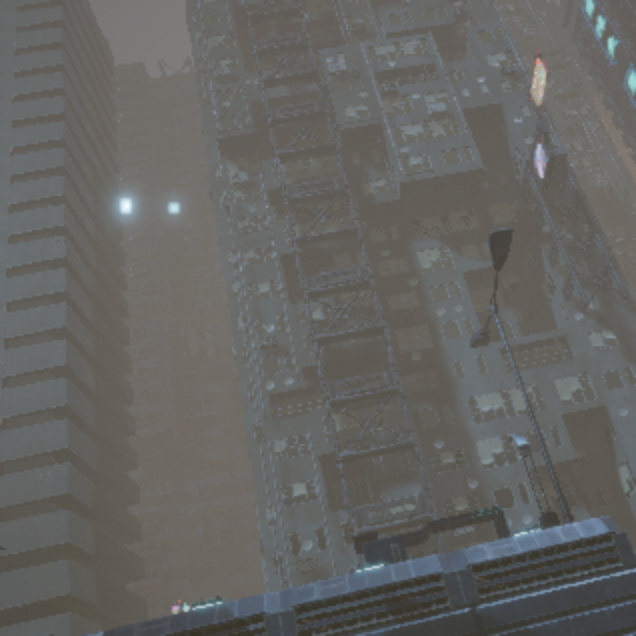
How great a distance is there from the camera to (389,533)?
32.5 meters

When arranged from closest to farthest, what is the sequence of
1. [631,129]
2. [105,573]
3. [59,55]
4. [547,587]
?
1. [547,587]
2. [105,573]
3. [59,55]
4. [631,129]

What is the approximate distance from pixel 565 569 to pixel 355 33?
172ft

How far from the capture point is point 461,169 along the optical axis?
151ft

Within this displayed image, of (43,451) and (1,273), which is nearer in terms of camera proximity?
(43,451)

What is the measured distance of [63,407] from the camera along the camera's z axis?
1655 inches

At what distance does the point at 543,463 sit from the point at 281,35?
144 feet

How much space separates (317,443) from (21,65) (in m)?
44.5

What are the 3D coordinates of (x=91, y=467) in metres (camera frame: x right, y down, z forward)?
(-14.54, 10.00, 42.67)

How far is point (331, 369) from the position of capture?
40406 millimetres

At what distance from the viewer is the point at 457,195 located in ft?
155

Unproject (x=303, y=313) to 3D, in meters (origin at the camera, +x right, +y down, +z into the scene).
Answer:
(-0.78, 0.00, 44.18)

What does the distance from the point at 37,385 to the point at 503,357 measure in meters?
29.9

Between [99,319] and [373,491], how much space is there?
2670 cm

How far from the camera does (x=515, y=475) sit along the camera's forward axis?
116 feet

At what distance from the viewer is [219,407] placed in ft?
256

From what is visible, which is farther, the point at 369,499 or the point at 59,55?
the point at 59,55

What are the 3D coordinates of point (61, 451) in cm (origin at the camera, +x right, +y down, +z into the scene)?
(-1540, 842, 4033)

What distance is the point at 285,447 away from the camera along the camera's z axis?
38491 millimetres

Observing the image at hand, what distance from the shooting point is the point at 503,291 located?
45.1 m

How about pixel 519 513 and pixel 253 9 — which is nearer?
pixel 519 513

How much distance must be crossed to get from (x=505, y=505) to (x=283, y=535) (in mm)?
12822

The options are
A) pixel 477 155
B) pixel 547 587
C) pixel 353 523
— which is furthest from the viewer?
pixel 477 155
